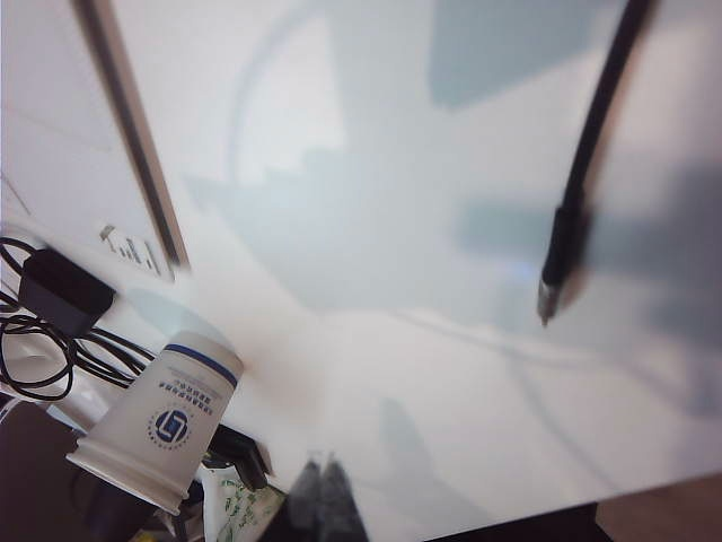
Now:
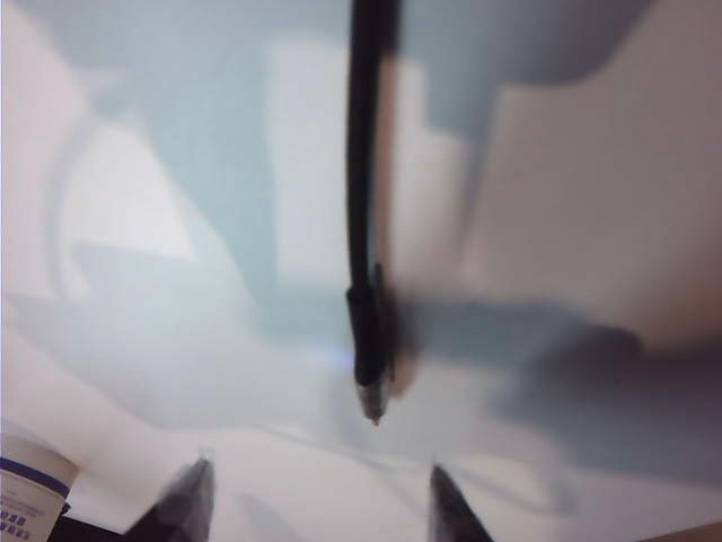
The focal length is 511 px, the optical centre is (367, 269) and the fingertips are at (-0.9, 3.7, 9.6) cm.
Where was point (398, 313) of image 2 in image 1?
[588, 232]
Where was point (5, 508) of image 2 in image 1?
[196, 388]
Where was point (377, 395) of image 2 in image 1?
[557, 296]
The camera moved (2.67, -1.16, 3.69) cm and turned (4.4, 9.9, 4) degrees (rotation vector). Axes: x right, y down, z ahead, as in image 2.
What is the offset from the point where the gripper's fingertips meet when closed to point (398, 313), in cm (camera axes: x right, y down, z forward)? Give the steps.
Same point in image 1: (588, 232)
Lens distortion: small
Without the rotation = (588, 232) rotated by (-4.4, -9.9, -4) degrees = (487, 261)
Shift in x = 487 - 398 = 89 px
Pixels from centre = 487 - 367 = 120 px
Depth = (focal length × move right - pixels from centre × move ahead) / shift = (511 × 2.67 - 120 × 3.69) / 89 = (1364.37 - 442.8) / 89 = 921.57 / 89 = 10.4 cm
Right of the camera = (x - centre x) × depth / focal length = (398 - 367) × 10.4 / 511 = 0.6 cm
Down from the camera = (y - centre y) × depth / focal length = (313 - 269) × 10.4 / 511 = 0.9 cm
Offset = (right, down, depth) - fingertips = (0.6, 0.9, 10.4) - (-0.9, 3.7, 9.6) = (1.5, -2.8, 0.8) cm
If I closed now, would that point be between the fingertips? no
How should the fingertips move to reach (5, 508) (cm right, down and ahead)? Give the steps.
Same point in image 1: (196, 388)
Lens distortion: small
Without the rotation = (196, 388) rotated by (-4.4, -9.9, -4) degrees = (97, 458)
Shift in x = 97 - 5 = 92 px
Pixels from centre = 97 - 367 = -270 px
Depth = (focal length × move right - pixels from centre × move ahead) / shift = (511 × 2.67 - (-270) × 3.69) / 92 = (1364.37 - (-996.3)) / 92 = 2360.67 / 92 = 25.7 cm
Right of the camera = (x - centre x) × depth / focal length = (5 - 367) × 25.7 / 511 = -18.2 cm
Down from the camera = (y - centre y) × depth / focal length = (508 - 269) × 25.7 / 511 = 12.0 cm
Offset = (right, down, depth) - fingertips = (-18.2, 12.0, 25.7) - (-0.9, 3.7, 9.6) = (-17.3, 8.3, 16.1) cm
If I closed now, would that point be between the fingertips? no
